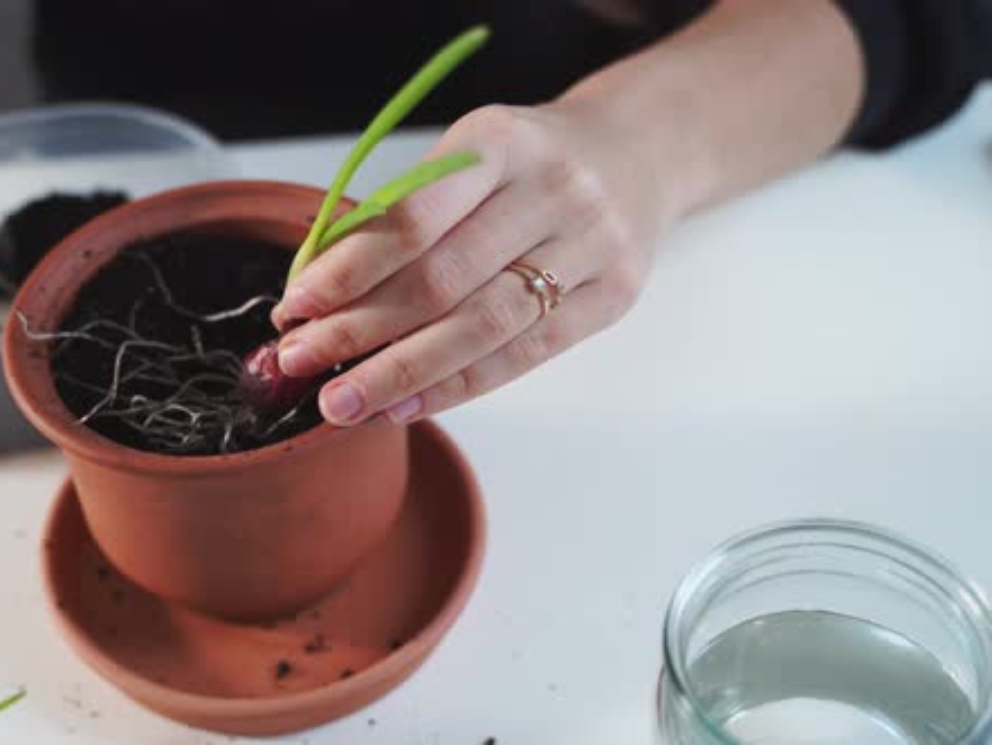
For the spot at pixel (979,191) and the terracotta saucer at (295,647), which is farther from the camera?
the spot at pixel (979,191)
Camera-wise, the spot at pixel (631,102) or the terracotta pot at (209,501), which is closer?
the terracotta pot at (209,501)
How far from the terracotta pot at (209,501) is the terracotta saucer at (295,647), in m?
about 0.079 meters
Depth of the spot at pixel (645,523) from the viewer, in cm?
about 62.8 centimeters
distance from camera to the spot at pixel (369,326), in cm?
about 54.4 centimeters
